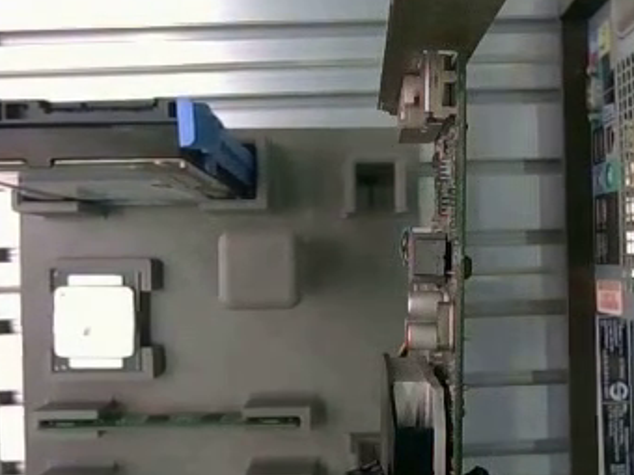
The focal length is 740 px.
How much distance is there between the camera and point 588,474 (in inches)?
15.10

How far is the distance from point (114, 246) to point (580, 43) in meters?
0.276

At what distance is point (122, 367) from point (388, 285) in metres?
0.149

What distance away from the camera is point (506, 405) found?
0.403 m

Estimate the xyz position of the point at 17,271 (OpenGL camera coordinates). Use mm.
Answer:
(-165, -19, -423)

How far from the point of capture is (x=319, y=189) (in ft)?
1.340

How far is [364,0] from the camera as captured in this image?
1.367 feet

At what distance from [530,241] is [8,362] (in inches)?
11.82

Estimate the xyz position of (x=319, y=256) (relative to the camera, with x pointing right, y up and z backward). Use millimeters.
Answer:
(2, -11, -408)

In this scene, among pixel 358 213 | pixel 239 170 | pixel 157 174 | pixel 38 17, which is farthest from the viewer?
pixel 38 17

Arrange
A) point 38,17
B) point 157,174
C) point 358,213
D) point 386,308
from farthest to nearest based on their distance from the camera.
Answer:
1. point 38,17
2. point 386,308
3. point 358,213
4. point 157,174

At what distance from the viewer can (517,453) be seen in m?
0.402

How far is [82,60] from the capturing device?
0.428 m

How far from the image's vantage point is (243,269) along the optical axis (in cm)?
26.7

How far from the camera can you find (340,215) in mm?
407

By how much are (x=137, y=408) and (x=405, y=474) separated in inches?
11.84

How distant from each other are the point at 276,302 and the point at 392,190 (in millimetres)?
133

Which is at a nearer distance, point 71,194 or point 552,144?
point 71,194

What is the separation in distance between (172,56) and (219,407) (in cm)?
19.7

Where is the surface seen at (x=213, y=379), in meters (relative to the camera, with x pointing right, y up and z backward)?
(-0.056, -0.078, -0.408)

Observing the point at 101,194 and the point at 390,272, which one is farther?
the point at 390,272

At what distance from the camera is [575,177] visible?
1.275 ft

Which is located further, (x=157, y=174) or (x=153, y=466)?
(x=153, y=466)
